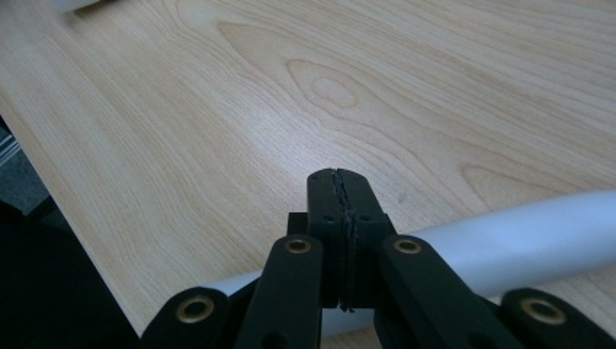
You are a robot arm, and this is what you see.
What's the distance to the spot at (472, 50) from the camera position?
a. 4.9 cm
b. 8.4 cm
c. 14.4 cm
c. 14.4 cm
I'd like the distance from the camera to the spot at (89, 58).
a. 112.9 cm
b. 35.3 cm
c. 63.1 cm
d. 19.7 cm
d. 19.7 cm
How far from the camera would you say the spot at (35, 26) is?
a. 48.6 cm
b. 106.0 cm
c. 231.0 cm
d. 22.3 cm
d. 22.3 cm
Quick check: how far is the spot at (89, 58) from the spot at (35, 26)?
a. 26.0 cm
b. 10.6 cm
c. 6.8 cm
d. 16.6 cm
c. 6.8 cm
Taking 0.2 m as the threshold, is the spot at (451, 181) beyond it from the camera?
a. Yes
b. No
b. No
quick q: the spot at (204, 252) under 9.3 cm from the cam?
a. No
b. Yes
a. No
